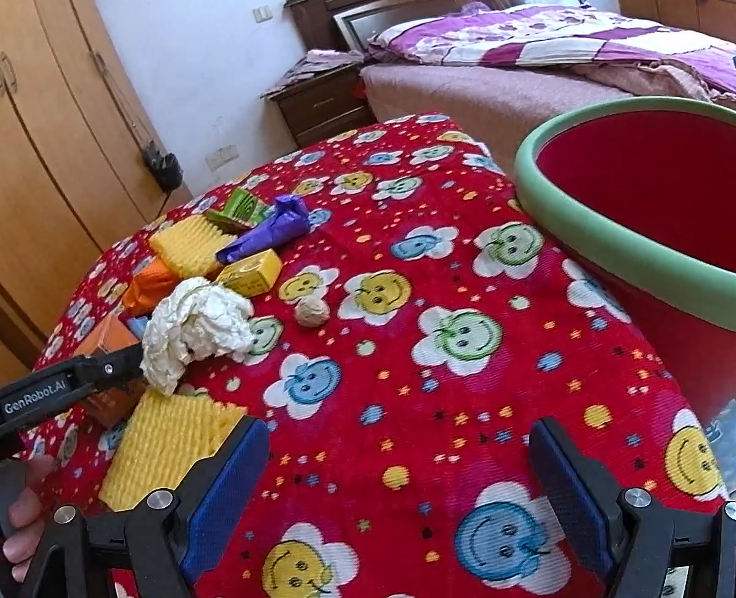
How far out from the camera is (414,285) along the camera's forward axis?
190mm

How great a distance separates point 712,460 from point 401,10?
7.243 feet

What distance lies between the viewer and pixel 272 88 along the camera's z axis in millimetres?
1642

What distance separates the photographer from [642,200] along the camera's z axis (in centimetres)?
27.9

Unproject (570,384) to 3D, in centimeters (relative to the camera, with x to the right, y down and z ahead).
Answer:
(7.3, 3.0, 12.0)

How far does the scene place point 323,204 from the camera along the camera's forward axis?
0.304m

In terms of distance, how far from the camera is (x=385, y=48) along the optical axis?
1.465 metres

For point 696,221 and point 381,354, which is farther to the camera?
point 696,221

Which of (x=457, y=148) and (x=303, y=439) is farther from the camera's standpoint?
(x=457, y=148)

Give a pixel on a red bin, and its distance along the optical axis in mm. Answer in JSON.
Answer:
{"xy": [686, 219], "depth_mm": 262}

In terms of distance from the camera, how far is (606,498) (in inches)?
2.46

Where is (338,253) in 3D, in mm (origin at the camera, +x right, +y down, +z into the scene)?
(-19, -29, 237)

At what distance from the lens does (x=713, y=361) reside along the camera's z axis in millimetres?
130

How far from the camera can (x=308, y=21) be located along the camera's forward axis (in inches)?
62.21

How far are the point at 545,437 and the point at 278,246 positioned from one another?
0.226m

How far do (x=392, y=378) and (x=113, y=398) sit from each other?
181 mm

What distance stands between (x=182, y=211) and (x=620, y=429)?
20.58 inches

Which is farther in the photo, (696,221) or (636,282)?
(696,221)
